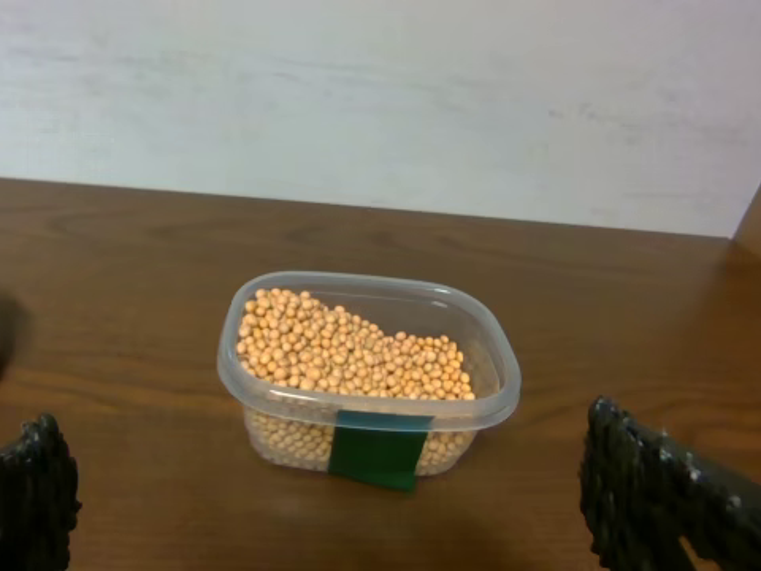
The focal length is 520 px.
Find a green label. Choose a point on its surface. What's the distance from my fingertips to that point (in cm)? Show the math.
Where the fingertips would meet: pixel (314, 471), depth ≈ 9.5 cm
Green label: pixel (374, 454), depth ≈ 26.9 cm
Forward = object depth - fingertip depth = 26.9 - 9.5 = 17.4 cm
Right of the fingertips ≈ 3.1 cm
Down from the fingertips ≈ 5.5 cm
Straight-line distance = √(forward² + right² + down²) = √(17.4² + 3.1² + 5.5²) = 18.5 cm
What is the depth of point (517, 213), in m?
0.633
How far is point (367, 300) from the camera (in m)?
0.336
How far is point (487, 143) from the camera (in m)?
0.588
